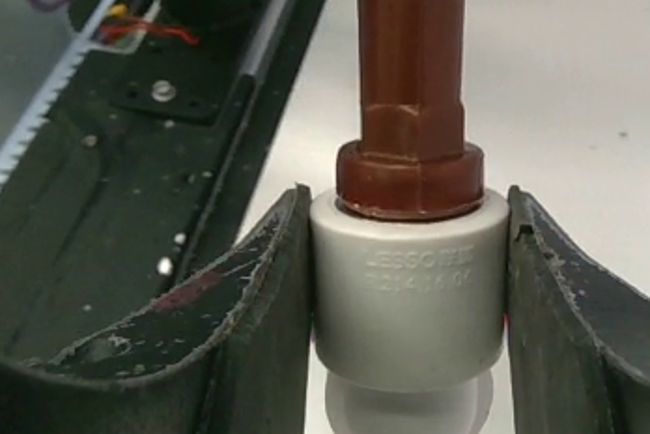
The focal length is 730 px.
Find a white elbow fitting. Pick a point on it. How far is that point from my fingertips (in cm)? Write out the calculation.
Where the fingertips would meet: pixel (418, 212), depth ≈ 14.9 cm
White elbow fitting: pixel (409, 292), depth ≈ 12.3 cm
Ahead = object depth - fingertip depth = 12.3 - 14.9 = -2.6 cm
Right of the fingertips ≈ -0.1 cm
Down from the fingertips ≈ 1.0 cm
Distance = √(ahead² + right² + down²) = √((-2.6)² + (-0.1)² + 1.0²) = 2.8 cm
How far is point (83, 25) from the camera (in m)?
0.510
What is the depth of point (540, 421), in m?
0.098
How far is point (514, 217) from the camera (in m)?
0.129
